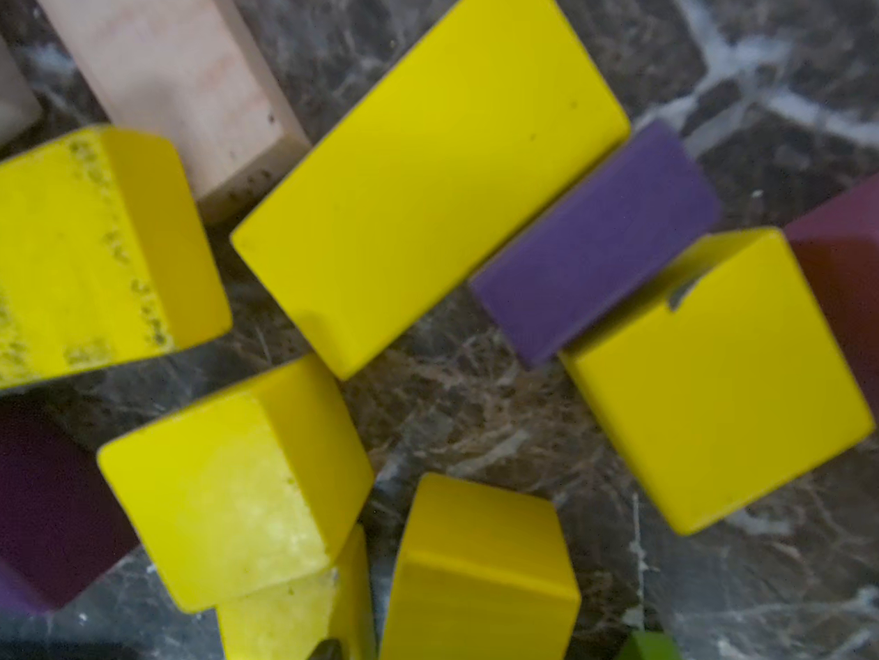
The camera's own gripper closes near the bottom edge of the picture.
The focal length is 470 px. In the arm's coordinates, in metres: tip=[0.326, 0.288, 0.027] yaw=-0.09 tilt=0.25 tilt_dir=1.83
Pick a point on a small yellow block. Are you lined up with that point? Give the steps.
Small yellow block: at (475, 600)
Spot straight below the gripper: (445, 658)
Gap right in the image ≈ 0.006 m
Gap up in the image ≈ 0.021 m
Image right, in the arm's axes = (cos(yaw), sin(yaw)) = (cos(-0.09), sin(-0.09)) = (0.996, -0.090)
Image up, in the arm's axes = (-sin(yaw), cos(yaw)) = (0.090, 0.996)
Move = gap right * image right + gap up * image up = 0.006 * (0.996, -0.090) + 0.021 * (0.090, 0.996) = (0.008, 0.020) m
Goal = tip + move = (0.326, 0.288) + (0.008, 0.020) = (0.334, 0.308) m
Length of the move = sqrt(0.008^2 + 0.020^2) = 0.022 m
Lined up (within 0.02 m)? 0.022 >= 0.02, so no
